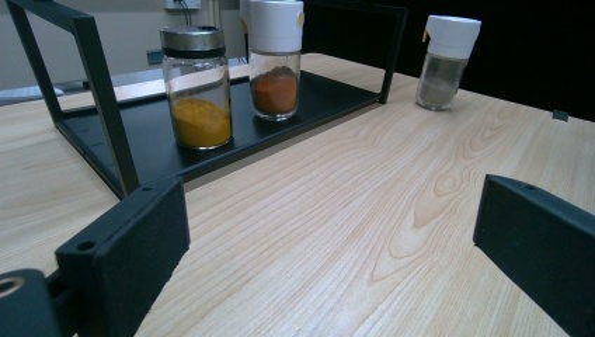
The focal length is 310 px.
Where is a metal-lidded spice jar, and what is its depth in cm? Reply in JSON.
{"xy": [192, 45], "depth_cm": 26.8}
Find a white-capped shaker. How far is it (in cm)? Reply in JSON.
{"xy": [453, 31], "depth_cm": 43.3}
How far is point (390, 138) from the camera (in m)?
0.404
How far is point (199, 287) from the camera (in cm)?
19.6
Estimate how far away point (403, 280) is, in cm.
21.2
